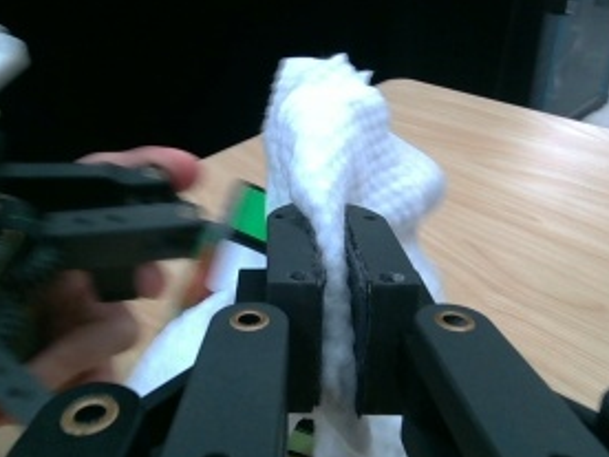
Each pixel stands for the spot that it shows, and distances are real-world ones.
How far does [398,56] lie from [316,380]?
1.546 m

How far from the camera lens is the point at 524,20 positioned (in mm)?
1267

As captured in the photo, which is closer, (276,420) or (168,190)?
(276,420)

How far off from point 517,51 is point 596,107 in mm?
701

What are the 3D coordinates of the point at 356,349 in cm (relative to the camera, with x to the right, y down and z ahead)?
(0.9, 2.2, 8.7)

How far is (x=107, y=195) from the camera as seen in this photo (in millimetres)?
161

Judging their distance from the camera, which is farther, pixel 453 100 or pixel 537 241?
pixel 453 100

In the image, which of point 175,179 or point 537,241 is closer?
point 175,179

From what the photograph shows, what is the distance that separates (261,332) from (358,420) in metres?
0.039

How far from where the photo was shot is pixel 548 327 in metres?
0.294

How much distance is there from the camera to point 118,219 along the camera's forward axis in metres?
0.152

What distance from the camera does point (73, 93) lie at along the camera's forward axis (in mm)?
929

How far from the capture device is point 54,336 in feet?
0.567

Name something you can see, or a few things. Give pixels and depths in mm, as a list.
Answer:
- white wipe (343, 160): 120 mm

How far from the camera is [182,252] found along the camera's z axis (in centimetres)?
16.2

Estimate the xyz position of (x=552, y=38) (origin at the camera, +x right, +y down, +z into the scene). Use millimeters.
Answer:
(694, -532, 1354)

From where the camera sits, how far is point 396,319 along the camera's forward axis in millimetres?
79

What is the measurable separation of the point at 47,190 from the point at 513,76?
1.442 m
